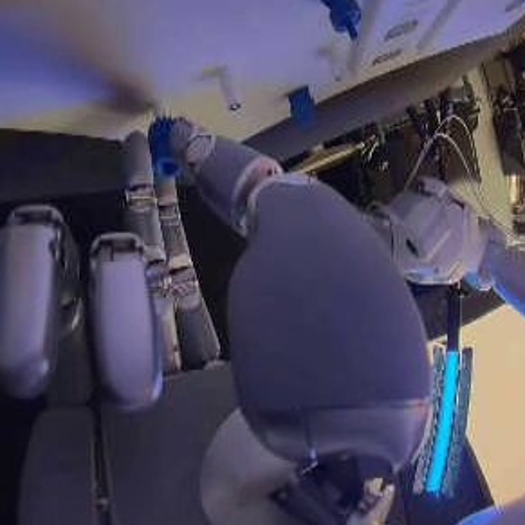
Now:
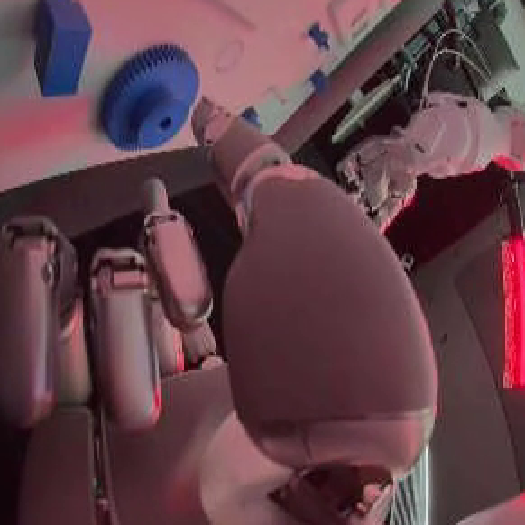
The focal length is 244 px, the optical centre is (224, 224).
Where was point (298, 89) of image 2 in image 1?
[268, 104]
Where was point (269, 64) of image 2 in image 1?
[231, 11]
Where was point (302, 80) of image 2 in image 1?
[279, 92]
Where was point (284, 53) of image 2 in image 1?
[268, 6]
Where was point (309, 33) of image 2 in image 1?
out of view
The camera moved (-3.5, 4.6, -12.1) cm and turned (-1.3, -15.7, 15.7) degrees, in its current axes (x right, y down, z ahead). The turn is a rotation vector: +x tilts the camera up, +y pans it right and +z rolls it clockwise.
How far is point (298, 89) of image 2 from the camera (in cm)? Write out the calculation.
In image 1: (268, 104)
Lens distortion: too large to triangulate
Estimated depth ≈ 30.0 cm
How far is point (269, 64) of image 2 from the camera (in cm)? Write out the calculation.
In image 1: (231, 11)
Lens distortion: too large to triangulate
Estimated depth ≈ 20.1 cm
